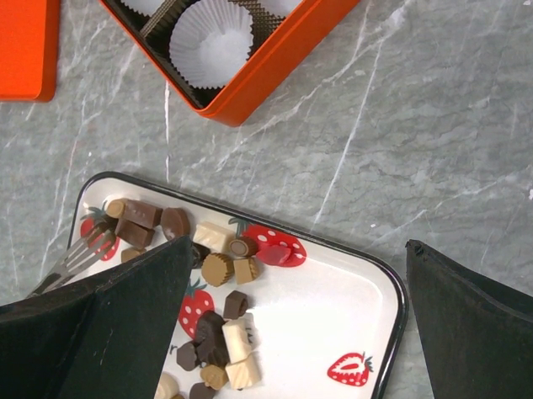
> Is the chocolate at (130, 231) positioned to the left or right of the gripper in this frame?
left
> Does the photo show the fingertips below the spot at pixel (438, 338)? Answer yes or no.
no
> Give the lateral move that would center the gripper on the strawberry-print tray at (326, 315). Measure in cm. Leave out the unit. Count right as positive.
+2.1
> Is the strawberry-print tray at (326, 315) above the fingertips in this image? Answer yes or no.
no
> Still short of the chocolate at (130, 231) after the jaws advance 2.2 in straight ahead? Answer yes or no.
yes
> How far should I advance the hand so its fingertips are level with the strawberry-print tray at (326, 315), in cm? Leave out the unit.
5.3
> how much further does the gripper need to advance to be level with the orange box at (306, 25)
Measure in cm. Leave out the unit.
22.0
